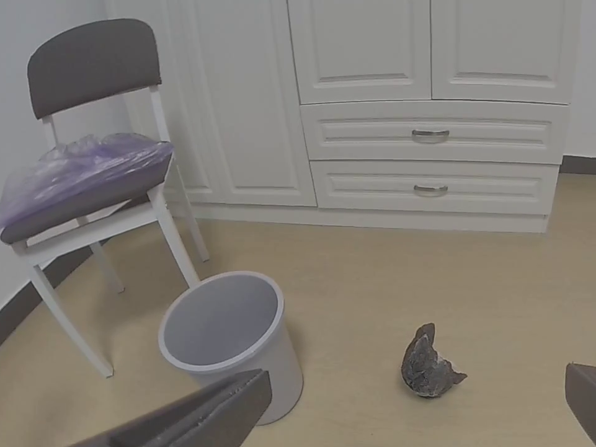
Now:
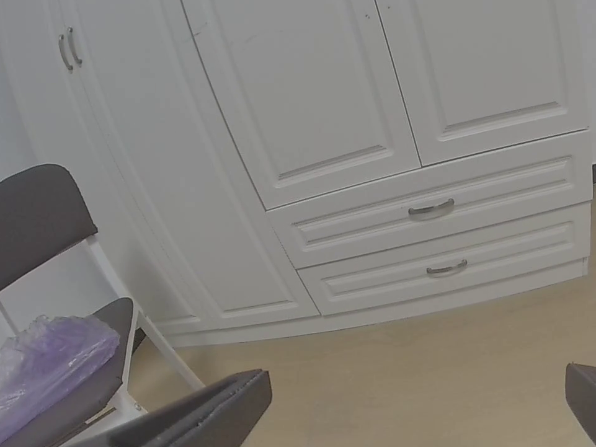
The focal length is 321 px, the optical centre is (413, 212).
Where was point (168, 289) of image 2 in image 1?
[193, 158]
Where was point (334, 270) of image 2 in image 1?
[340, 168]
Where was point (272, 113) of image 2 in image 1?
[328, 29]
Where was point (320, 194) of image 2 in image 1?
[347, 101]
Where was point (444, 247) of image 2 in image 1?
[433, 170]
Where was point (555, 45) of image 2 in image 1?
[557, 32]
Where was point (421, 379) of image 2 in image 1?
[386, 270]
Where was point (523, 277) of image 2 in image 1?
[491, 217]
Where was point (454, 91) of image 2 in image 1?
[470, 47]
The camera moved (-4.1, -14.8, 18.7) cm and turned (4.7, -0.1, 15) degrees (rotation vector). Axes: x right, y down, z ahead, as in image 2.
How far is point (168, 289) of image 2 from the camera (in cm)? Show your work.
Match in image 1: (193, 158)
Lens distortion: too large to triangulate
Depth ≈ 88.3 cm
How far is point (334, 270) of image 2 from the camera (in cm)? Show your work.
Match in image 1: (340, 168)
Lens distortion: small
Corrected for the turn = (340, 168) rotated by (-4.7, 0.1, -15) degrees = (336, 214)
Parallax in y = 214 - 270 = -56 px
Pixels from centre = 214 - 212 = 2 px
Depth = (focal length · move down - pixels from centre · move ahead) / parallax = (321 · (-14.8) - 2 · 18.7) / (-56) = (-4750.8 - 37.4) / (-56) = -4788.2 / (-56) = 85.5 cm
